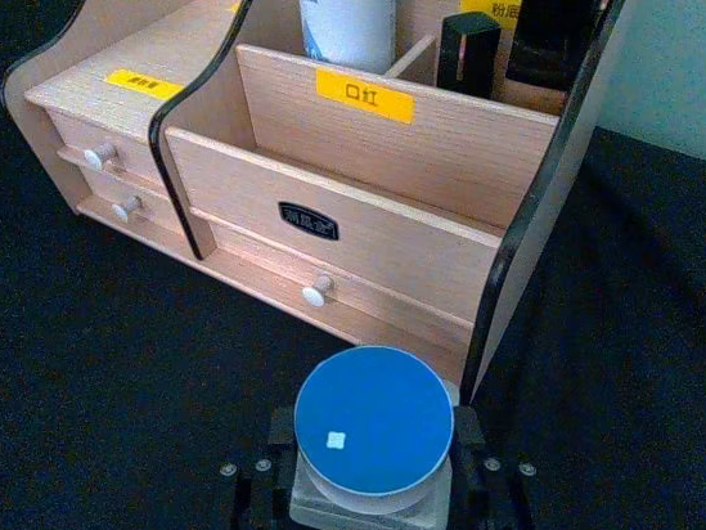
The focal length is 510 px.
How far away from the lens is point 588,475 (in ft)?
0.663

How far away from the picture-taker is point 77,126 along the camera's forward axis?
0.911 feet

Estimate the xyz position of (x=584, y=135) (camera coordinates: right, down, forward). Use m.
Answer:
(0.112, -0.062, 0.244)

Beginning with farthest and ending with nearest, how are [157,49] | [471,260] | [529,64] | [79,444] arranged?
[157,49]
[79,444]
[529,64]
[471,260]

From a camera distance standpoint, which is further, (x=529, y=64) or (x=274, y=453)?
(x=529, y=64)

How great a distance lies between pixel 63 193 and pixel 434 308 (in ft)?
0.811

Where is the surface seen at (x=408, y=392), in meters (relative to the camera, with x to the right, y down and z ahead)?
(0.016, 0.037, 0.146)

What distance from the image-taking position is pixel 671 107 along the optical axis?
33.7 cm

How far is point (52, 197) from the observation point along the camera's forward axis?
34.5cm

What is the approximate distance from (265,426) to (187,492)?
41 mm

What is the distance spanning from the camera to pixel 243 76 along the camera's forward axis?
260 mm

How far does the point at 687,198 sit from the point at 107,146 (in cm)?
33.4

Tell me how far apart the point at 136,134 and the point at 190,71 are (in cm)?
5.8

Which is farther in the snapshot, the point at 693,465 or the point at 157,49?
the point at 157,49

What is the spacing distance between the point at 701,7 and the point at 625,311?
19.1 cm

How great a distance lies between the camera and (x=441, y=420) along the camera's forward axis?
141 mm

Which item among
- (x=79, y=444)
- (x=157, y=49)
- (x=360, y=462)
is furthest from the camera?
(x=157, y=49)

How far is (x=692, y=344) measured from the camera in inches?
9.34

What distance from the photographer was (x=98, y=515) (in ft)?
0.673

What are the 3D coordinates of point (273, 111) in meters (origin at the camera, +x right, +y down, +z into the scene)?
(-0.042, -0.080, 0.265)

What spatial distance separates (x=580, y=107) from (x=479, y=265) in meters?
0.069

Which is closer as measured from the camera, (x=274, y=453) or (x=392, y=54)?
(x=274, y=453)

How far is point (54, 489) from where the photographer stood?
0.698 feet
